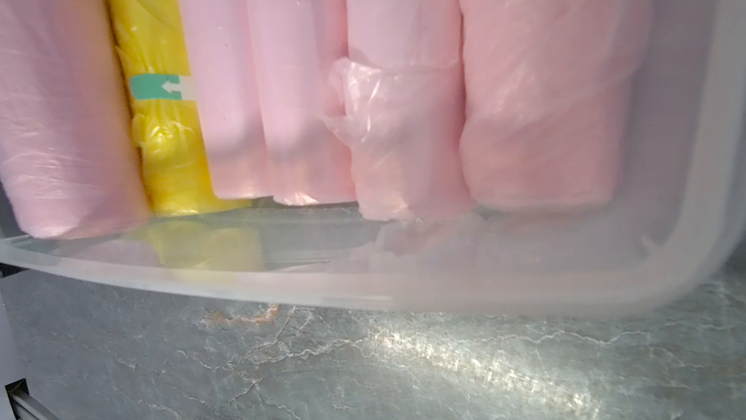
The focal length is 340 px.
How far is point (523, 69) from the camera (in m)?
0.085
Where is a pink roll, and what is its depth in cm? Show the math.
Location: (557, 19)
Opposite edges: (467, 85), (631, 85)
Span in pixels = 631 - 467 = 164 px
Real span ~ 4.0 cm
Depth = focal length * real span / span in pixels = 340 * 4.0 / 164 = 8.3 cm
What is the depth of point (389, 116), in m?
0.106
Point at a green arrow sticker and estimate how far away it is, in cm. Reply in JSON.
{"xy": [147, 85], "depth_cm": 15.3}
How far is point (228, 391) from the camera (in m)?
0.267
